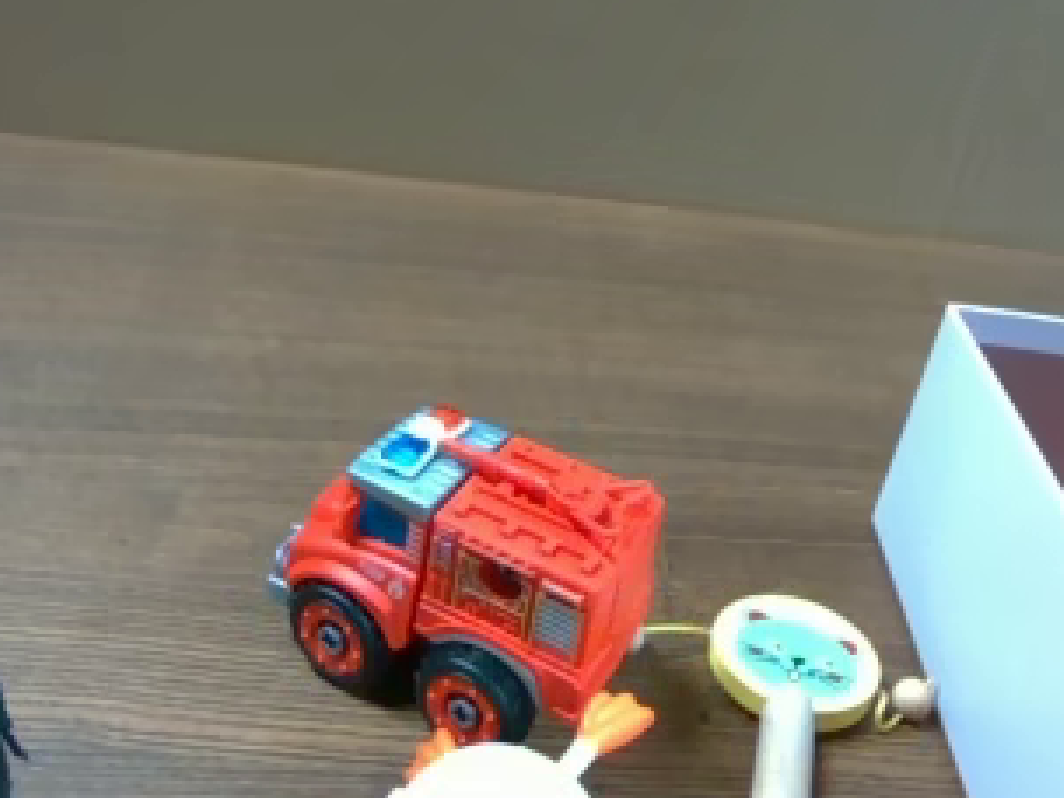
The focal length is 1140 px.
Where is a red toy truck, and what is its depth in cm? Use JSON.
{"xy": [467, 565], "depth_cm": 28.5}
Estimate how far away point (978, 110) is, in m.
0.61
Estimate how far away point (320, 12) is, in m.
0.57
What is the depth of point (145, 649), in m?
0.32
